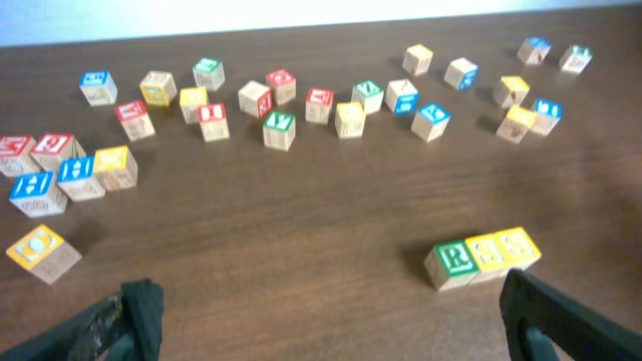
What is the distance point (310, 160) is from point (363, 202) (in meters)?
0.082

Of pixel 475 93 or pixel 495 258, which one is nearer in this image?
pixel 495 258

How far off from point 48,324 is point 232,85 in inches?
13.60

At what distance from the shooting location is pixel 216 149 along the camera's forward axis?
15.34 inches

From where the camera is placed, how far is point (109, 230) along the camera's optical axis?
1.024ft

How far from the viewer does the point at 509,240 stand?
0.971 ft

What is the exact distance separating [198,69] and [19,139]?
21.4 cm

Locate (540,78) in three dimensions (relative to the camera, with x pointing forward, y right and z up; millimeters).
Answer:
(536, 365, 171)

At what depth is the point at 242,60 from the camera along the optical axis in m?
0.519

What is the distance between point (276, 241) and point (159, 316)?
0.725 ft

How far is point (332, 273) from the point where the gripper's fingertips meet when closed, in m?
0.209

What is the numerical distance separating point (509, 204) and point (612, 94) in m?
0.344

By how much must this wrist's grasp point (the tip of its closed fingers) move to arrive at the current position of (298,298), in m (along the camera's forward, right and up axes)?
(0.185, -0.018, -0.067)

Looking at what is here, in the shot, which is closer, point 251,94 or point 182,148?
point 182,148

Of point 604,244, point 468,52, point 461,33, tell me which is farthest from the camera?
point 461,33

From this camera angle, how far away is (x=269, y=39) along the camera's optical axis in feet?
1.859

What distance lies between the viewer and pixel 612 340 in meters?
0.061

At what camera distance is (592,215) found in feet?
1.172

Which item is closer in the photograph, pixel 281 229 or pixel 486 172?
pixel 281 229

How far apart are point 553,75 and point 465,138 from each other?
0.265 m

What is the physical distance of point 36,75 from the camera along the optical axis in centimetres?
46.8

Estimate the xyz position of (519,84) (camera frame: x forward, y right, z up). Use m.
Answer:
(0.461, 0.283, 0.138)

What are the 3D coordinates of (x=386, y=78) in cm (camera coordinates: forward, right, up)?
(50.8, 10.3, 16.1)

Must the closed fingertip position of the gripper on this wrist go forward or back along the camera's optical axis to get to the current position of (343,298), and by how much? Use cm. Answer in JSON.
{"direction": "forward", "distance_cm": 18.8}

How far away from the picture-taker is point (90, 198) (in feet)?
1.096

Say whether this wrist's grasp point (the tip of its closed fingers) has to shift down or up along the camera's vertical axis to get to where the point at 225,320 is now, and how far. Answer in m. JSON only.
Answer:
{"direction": "down", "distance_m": 0.080}

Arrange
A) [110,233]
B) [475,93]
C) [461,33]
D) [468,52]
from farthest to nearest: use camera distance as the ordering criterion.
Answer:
[461,33] → [468,52] → [475,93] → [110,233]
